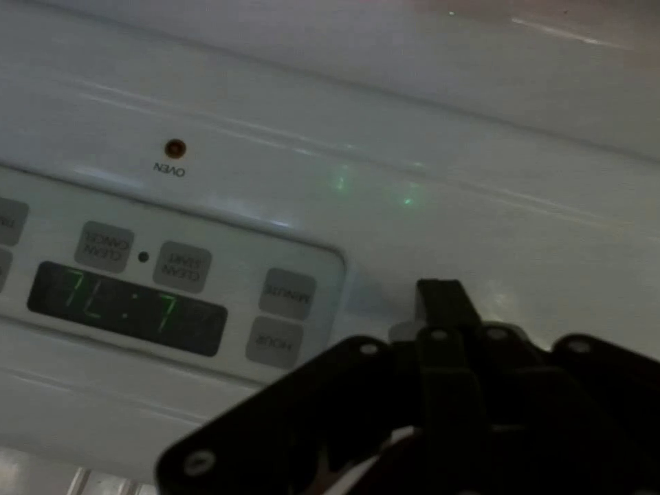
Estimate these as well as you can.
(1) what's the real distance the backguard at (237, 272) to the back control panel at (526, 274)
Solution: Close to 4.2in.
(2) Find the real distance, not the image one, between the spot at pixel (161, 204) and the keypad buttons at (183, 267).
Solution: It comes to 1.0in.
(3) Which one is deeper in the image, the spot at pixel (184, 85) or the spot at pixel (634, 63)?
Solution: The spot at pixel (634, 63) is more distant.
(4) Can you estimate how far the spot at pixel (557, 20) is from the spot at pixel (383, 64)?
Solution: 3.7in
